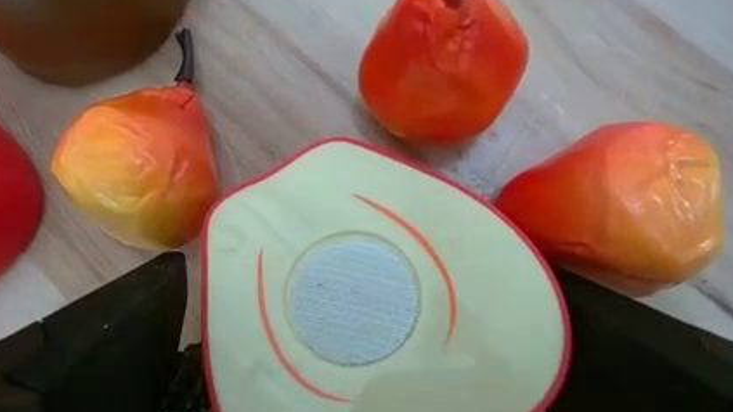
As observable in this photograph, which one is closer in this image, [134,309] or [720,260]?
[134,309]

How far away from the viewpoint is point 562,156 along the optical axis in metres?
0.100

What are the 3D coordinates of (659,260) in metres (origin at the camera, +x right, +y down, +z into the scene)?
(0.043, 0.008, 0.089)

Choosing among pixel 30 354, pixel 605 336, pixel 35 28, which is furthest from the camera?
pixel 35 28

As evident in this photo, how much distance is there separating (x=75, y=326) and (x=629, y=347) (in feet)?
0.237

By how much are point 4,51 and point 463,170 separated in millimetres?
103

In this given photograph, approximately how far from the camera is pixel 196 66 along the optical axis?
0.407 feet

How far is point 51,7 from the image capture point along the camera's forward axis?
10.3 cm

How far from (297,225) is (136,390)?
0.034 meters

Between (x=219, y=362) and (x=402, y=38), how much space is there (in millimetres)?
60

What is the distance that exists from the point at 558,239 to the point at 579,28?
52mm

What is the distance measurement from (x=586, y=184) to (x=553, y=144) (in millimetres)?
28

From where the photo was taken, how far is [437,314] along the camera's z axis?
8.6 cm

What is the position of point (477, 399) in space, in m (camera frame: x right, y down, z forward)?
(0.015, 0.027, 0.083)

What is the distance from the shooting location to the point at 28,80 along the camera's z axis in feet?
0.409

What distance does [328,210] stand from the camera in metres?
0.090

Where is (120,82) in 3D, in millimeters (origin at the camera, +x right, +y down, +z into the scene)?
(-57, -29, 124)

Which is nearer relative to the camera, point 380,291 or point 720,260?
point 380,291

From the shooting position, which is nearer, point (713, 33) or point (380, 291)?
point (380, 291)

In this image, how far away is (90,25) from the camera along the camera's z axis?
0.355ft

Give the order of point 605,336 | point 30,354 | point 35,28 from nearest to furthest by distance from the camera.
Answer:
point 30,354, point 605,336, point 35,28

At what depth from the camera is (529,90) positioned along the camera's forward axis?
0.121m

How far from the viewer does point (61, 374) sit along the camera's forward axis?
0.059 m
